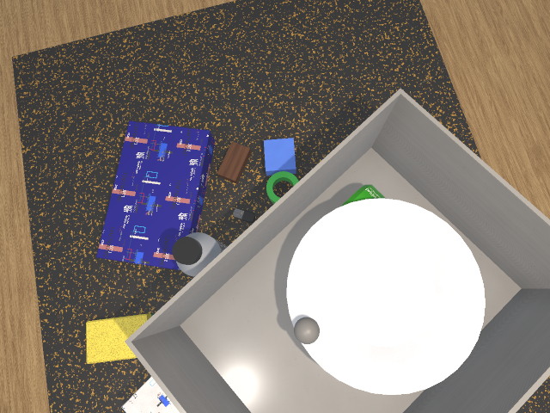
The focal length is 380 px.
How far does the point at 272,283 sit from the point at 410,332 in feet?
0.649

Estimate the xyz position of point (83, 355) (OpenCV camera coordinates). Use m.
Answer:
(-0.276, 0.215, 0.548)

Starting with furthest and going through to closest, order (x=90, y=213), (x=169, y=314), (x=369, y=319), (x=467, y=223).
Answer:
(x=90, y=213), (x=467, y=223), (x=369, y=319), (x=169, y=314)

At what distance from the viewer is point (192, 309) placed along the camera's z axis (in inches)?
20.44

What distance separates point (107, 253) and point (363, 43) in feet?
1.698

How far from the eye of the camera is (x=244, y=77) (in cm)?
62.8

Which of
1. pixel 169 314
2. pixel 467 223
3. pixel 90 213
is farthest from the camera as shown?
pixel 90 213

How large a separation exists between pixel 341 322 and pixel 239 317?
0.507 ft

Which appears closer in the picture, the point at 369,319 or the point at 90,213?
the point at 369,319

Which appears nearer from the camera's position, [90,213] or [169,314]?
[169,314]

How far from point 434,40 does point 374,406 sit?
567mm

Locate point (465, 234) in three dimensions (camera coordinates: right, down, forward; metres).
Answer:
(0.275, 0.040, 0.550)

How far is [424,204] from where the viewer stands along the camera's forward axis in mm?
565

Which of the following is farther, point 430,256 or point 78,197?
point 78,197

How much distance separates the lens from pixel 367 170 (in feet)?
1.905

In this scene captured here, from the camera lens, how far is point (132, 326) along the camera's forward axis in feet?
1.728

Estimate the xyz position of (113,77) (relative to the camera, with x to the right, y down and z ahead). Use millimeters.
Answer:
(-273, -216, 640)

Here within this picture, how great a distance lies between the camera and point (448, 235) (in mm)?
434

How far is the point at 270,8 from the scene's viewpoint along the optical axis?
0.652m

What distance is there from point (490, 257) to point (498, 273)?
24mm

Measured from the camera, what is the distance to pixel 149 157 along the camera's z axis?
0.562m

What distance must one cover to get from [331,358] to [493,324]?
0.236 metres

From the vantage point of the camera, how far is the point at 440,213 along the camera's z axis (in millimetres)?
561
